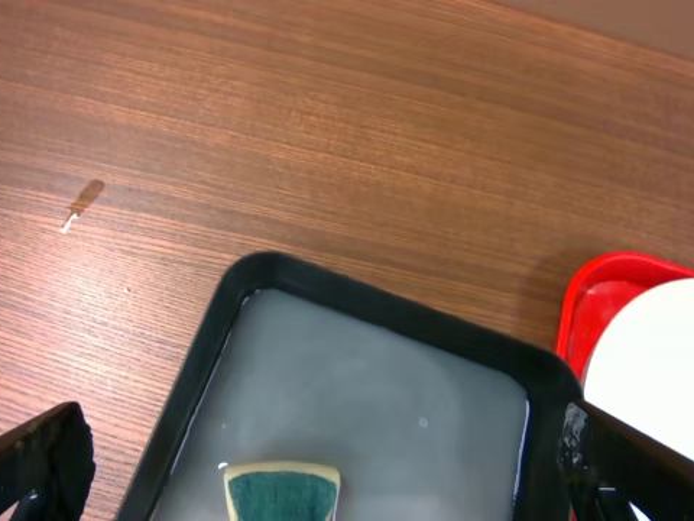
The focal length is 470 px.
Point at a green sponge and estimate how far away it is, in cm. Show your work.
Location: (278, 491)
Edges: (226, 491), (337, 491)
Apparent size = 337 - 226 = 111 px
True size: about 5.1 cm
Distance from the camera = focal length * true size / apparent size = 470 * 5.1 / 111 = 21.6 cm
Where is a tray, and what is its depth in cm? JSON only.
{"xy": [619, 274], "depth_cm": 29.0}
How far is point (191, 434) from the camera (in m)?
0.241
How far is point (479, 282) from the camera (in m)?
0.287
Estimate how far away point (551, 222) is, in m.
0.306
